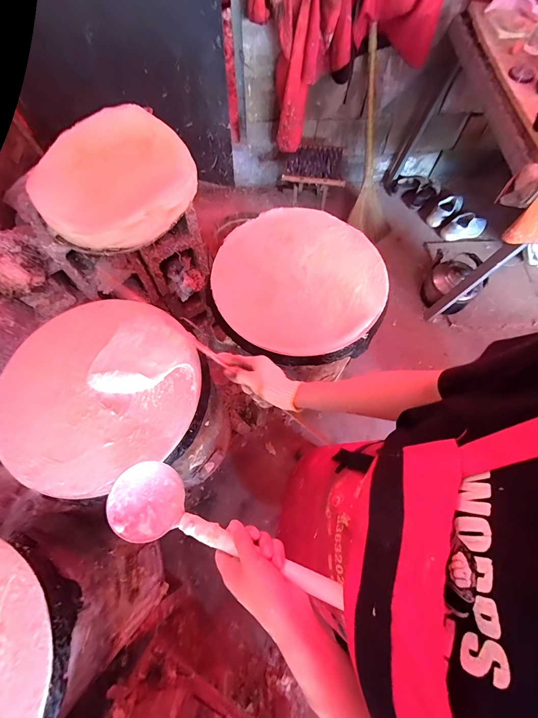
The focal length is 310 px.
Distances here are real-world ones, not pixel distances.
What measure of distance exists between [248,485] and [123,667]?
2.440ft

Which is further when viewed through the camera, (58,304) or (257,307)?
(58,304)

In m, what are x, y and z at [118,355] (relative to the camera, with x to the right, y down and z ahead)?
(-0.290, -0.006, 0.604)

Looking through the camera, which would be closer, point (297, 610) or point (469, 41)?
point (297, 610)

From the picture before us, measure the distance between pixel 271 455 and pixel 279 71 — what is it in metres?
1.661

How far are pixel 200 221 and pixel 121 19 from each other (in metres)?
0.785

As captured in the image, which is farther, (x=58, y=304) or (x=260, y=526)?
(x=260, y=526)

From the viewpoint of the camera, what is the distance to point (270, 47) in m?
1.308

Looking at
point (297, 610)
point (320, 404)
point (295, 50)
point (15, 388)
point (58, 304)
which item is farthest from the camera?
point (295, 50)

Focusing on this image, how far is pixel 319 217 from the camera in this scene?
75.6 cm

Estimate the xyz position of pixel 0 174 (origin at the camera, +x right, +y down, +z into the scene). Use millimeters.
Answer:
(-1262, -866, 1474)

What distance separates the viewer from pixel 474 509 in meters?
0.227

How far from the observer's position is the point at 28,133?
143.4 centimetres

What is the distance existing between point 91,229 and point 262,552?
2.418ft

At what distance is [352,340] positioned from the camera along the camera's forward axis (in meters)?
0.635

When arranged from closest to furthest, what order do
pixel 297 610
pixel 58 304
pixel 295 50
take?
pixel 297 610
pixel 58 304
pixel 295 50

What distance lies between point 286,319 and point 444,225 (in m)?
1.717

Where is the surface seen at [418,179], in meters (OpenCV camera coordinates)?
(0.944, -1.138, 1.985)

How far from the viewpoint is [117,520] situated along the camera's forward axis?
39.4 centimetres

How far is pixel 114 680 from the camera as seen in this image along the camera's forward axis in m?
1.108

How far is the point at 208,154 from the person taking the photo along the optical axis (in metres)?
1.451

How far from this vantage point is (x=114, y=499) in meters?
0.401

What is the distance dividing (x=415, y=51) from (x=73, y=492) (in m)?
1.939
